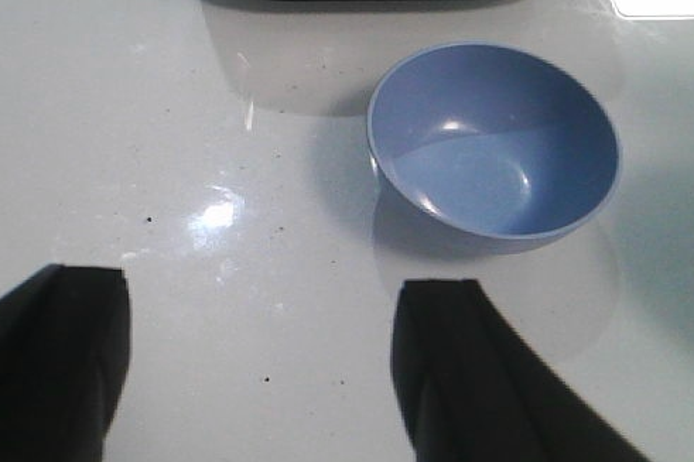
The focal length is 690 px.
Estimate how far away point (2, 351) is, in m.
0.087
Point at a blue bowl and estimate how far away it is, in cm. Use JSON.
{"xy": [489, 139], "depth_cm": 43.5}
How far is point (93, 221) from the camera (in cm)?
40.8
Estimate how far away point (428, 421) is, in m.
0.090
